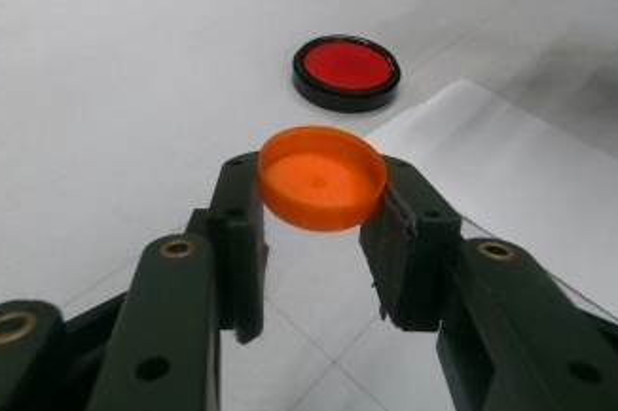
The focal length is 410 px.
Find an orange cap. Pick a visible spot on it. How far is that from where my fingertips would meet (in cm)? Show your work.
Where the fingertips would meet: at (304, 209), depth ≈ 10.8 cm
Orange cap: at (321, 177), depth ≈ 10.9 cm
Ahead = object depth - fingertip depth = 10.9 - 10.8 = 0.1 cm
Right of the fingertips ≈ 0.4 cm
Down from the fingertips ≈ -0.9 cm
Total distance = sqrt(ahead^2 + right^2 + down^2) = sqrt(0.1^2 + 0.4^2 + (-0.9)^2) = 1.0 cm
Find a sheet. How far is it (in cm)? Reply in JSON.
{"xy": [539, 199], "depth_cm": 21.7}
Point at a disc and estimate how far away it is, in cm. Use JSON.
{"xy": [347, 72], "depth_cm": 25.7}
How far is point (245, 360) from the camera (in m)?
0.156
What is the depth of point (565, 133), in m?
0.253
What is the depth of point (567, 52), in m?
0.316
